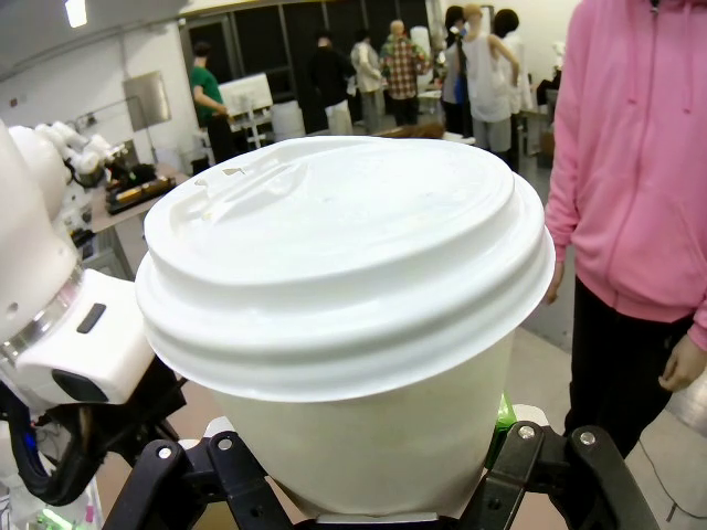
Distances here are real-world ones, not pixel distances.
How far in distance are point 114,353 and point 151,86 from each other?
20.268ft

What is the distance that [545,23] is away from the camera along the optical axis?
13.234 ft

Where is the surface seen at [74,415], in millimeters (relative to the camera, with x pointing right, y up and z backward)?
(-155, -79, -175)

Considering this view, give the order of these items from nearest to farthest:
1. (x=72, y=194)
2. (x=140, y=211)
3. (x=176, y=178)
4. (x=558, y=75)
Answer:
1. (x=140, y=211)
2. (x=176, y=178)
3. (x=72, y=194)
4. (x=558, y=75)

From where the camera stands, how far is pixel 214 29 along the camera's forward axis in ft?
16.30

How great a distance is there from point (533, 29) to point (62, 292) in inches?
225.45

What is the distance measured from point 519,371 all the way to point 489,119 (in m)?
2.06

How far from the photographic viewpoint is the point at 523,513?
0.41m

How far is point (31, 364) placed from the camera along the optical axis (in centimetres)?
14.7

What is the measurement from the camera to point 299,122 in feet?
15.11

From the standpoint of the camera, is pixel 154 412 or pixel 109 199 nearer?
pixel 154 412

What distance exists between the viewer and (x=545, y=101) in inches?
148.00

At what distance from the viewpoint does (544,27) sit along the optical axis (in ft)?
13.35

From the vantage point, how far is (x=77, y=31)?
3831 mm

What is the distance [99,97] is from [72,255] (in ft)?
20.00

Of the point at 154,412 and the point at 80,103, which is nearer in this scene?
the point at 154,412

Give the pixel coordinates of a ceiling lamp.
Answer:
[76, 12]

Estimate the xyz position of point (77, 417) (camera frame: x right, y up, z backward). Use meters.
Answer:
(-0.152, -0.079, -0.175)
